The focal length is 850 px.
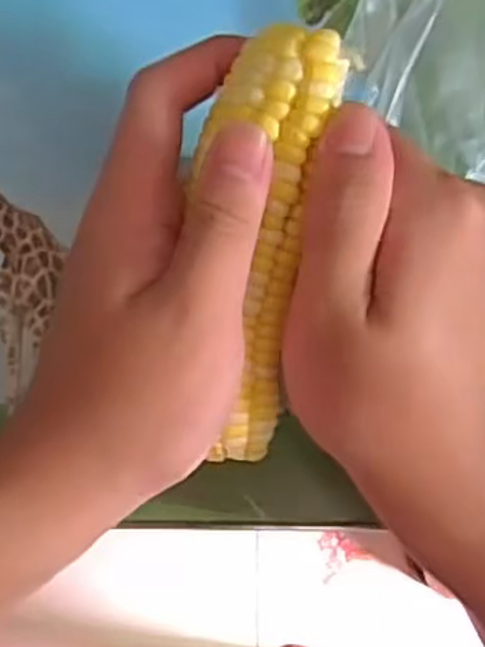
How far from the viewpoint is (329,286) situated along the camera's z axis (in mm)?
222

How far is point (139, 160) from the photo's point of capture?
0.244 meters

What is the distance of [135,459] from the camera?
0.227 meters

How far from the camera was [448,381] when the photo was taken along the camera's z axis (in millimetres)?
229

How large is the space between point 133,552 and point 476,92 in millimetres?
603

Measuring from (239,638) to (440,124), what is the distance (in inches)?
24.28

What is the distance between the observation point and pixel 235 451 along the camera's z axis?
27.3 centimetres

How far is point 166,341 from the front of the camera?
22.0 centimetres

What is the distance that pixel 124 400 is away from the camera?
0.726 feet

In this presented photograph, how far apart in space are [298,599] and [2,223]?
23.89 inches

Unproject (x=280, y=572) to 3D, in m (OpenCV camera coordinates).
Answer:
(0.038, 0.242, 0.816)

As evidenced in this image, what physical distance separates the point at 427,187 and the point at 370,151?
1.8 cm

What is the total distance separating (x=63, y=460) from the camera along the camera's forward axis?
8.91 inches

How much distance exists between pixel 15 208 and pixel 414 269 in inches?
6.12

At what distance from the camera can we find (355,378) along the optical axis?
227 millimetres

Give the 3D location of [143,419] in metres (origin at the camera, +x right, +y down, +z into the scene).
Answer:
(-0.026, 0.025, 0.223)

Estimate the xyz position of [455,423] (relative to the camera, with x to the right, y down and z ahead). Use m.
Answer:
(0.060, 0.028, 0.234)
